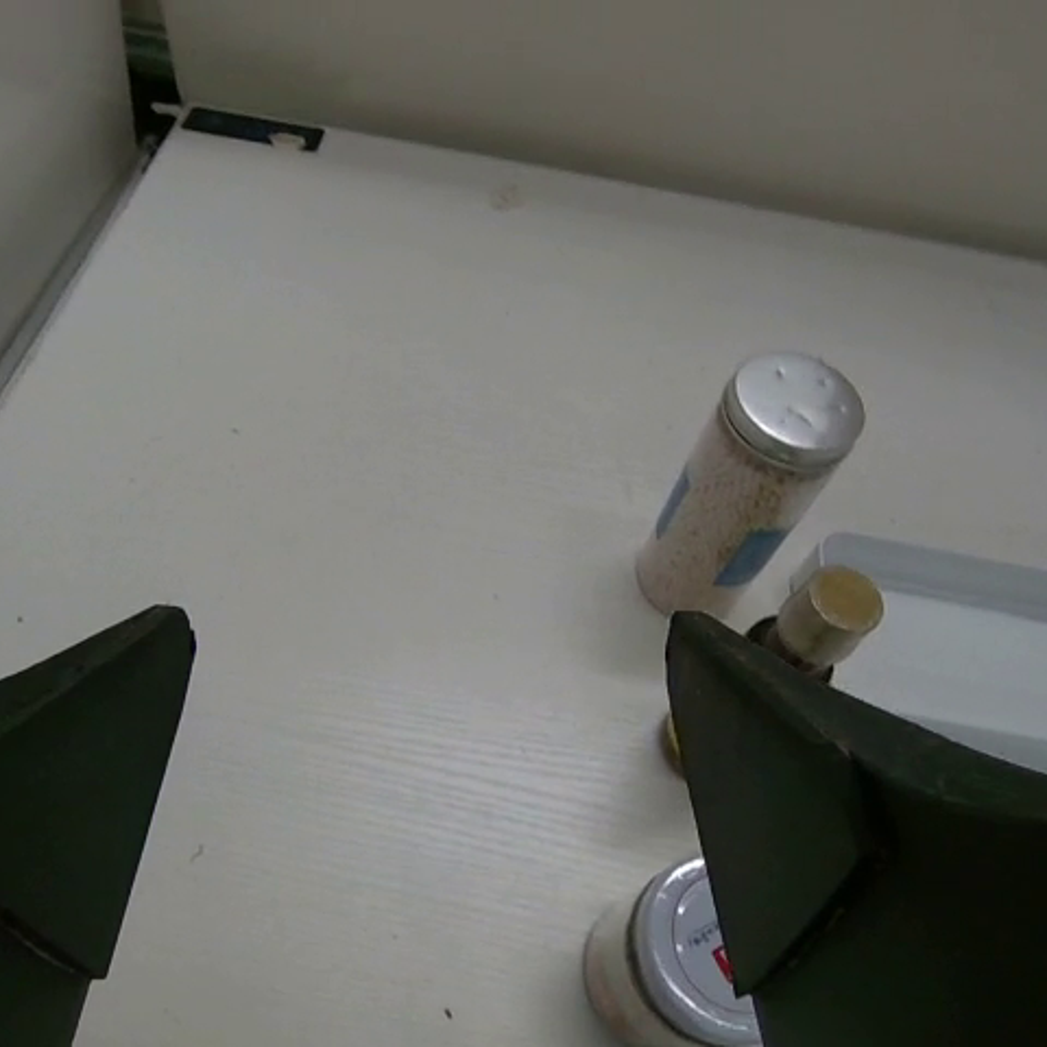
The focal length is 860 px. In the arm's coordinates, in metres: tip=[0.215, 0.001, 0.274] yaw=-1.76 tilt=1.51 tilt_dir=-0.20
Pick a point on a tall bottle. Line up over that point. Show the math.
Tall bottle: at (755, 485)
Going straight down, the gripper lands at: (359, 934)
Error right in the image ≈ 0.153 m
Error up in the image ≈ 0.159 m
Image right, in the arm's axes = (cos(yaw), sin(yaw)) = (cos(-1.76), sin(-1.76)) = (-0.188, -0.982)
Image up, in the arm's axes = (-sin(yaw), cos(yaw)) = (0.982, -0.188)
Move = error right × image right + error up × image up = 0.153 × (-0.188, -0.982) + 0.159 × (0.982, -0.188) = (0.127, -0.180) m
New position = tip + move = (0.215, 0.001) + (0.127, -0.180) = (0.342, -0.179) m
Length of the move = √(0.127² + (-0.180)²) = 0.220 m
Already lined up (within 0.02 m)? 0.220 ≥ 0.02, so no
